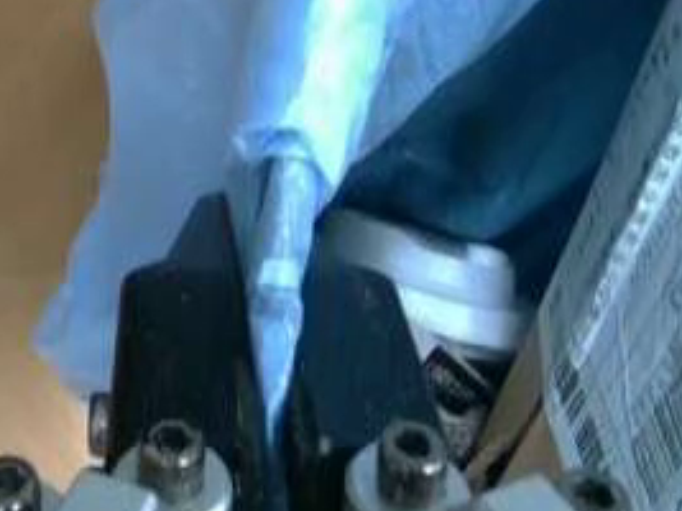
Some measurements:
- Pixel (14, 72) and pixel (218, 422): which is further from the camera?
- pixel (14, 72)
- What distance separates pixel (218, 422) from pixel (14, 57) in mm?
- 832 millimeters
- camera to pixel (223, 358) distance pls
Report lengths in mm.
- 94 millimeters
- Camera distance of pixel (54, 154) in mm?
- 838 millimeters
